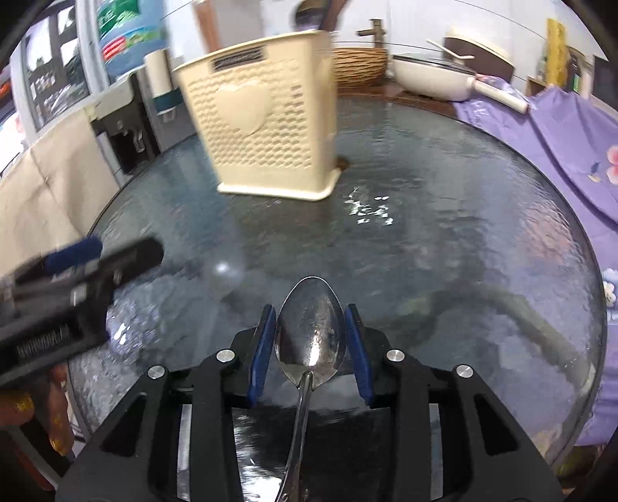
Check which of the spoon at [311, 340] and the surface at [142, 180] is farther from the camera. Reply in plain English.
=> That's the surface at [142, 180].
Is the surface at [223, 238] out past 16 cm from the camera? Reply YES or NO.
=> YES
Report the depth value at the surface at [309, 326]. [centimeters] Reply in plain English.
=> Looks like 11.0 cm.
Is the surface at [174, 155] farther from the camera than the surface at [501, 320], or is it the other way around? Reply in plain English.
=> It's the surface at [174, 155].
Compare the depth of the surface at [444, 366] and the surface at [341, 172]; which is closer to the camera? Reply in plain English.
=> The surface at [444, 366], by the look of it.
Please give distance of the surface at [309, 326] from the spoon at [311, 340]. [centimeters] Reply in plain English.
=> They're about 0.7 cm apart.
